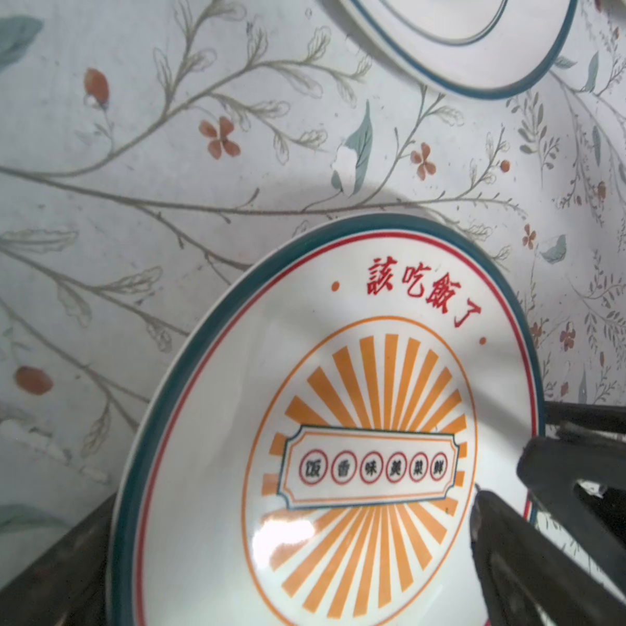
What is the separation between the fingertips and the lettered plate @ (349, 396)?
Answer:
3.8 centimeters.
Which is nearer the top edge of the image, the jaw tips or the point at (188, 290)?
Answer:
The point at (188, 290).
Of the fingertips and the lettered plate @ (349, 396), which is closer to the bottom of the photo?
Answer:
The fingertips.
